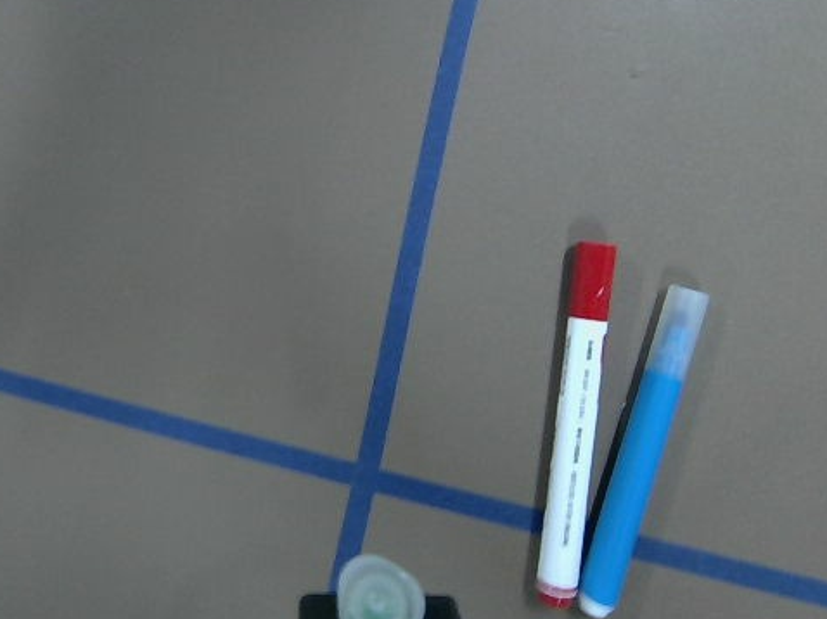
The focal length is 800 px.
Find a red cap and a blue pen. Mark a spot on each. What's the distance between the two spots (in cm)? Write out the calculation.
Red cap: at (594, 260), depth ≈ 31.7 cm
Blue pen: at (682, 308), depth ≈ 31.5 cm
Difference in the image plane ≈ 3.9 cm
Depth difference = 31.7 - 31.5 = 0.2 cm
Straight-line distance = √(difference in the image plane² + depth difference²) = √(3.9² + 0.2²) = 3.9 cm
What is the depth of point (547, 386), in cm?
33.0
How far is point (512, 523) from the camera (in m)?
0.330
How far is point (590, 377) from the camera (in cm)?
31.5
